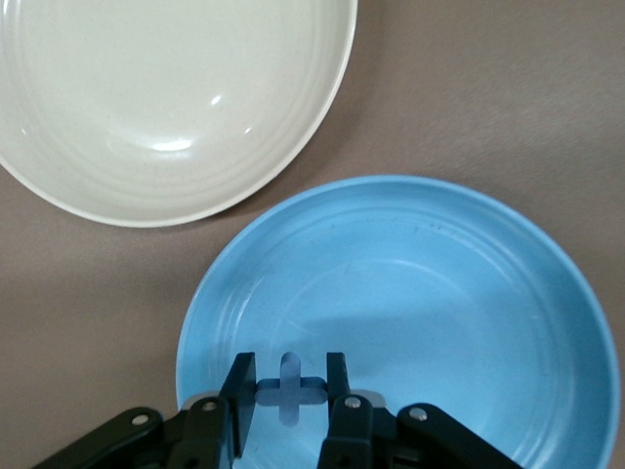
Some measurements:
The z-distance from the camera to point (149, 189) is 19.6 centimeters.
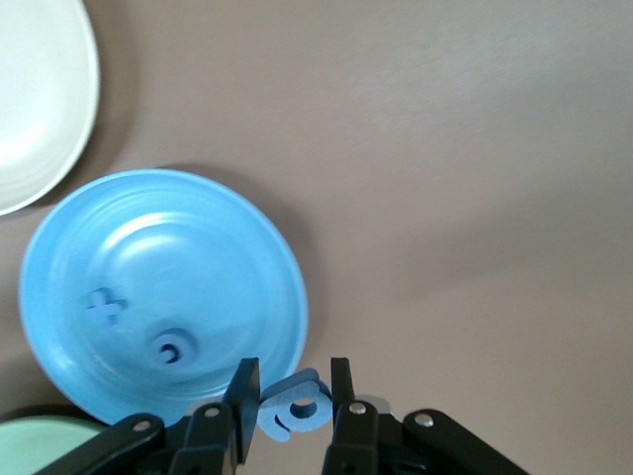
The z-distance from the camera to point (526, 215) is 28.1 centimeters.
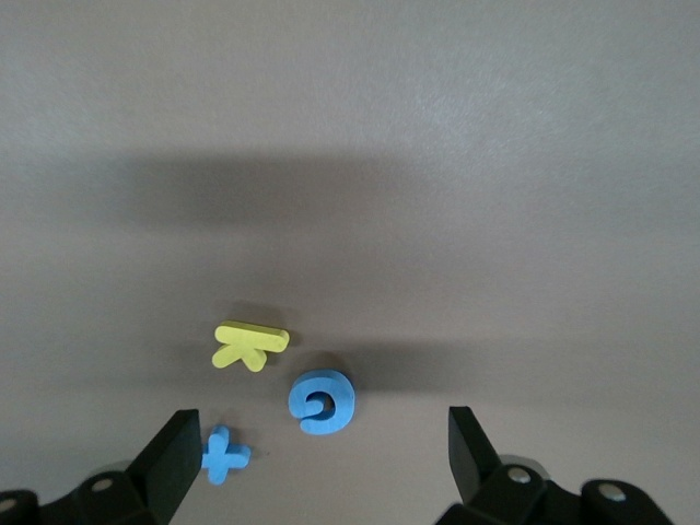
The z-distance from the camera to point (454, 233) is 18.7 centimeters.
